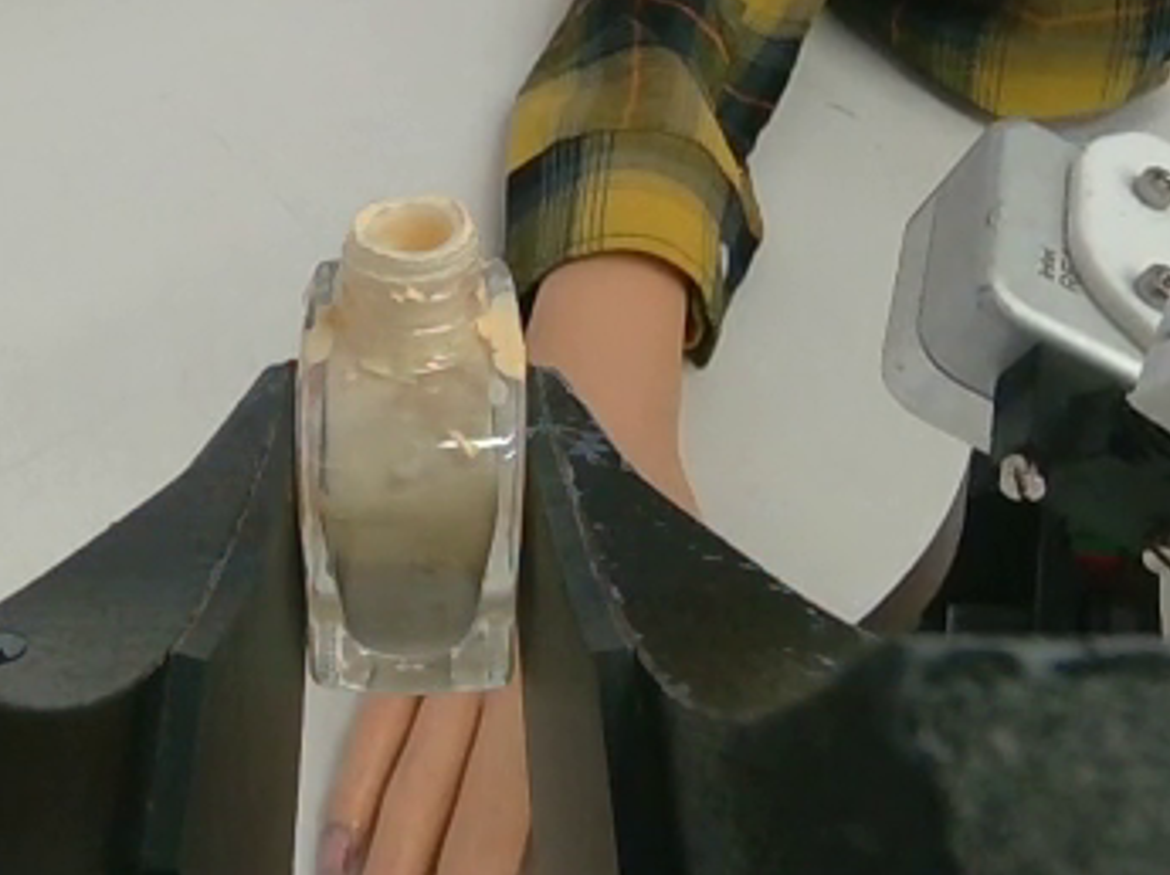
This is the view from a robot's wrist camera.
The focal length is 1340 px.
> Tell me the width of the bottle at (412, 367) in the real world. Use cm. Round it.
~2 cm
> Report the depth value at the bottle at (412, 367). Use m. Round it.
~0.12 m
